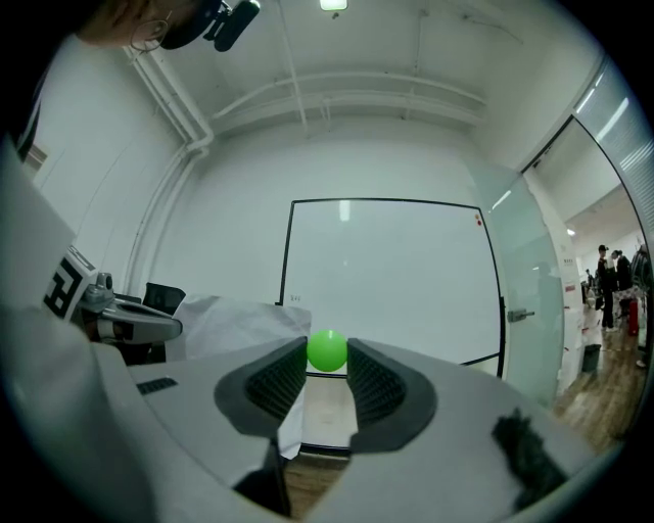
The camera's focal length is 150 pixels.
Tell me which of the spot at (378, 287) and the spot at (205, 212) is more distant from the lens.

the spot at (205, 212)

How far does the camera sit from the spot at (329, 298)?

about 0.674 m

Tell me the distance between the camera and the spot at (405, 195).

about 1.179 m

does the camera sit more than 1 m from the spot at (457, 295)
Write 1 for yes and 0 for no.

0

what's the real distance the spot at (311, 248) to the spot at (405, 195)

about 0.998 m

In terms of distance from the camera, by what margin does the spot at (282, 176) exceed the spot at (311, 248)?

about 0.618 m

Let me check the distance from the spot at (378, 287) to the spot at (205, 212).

about 1.760 m

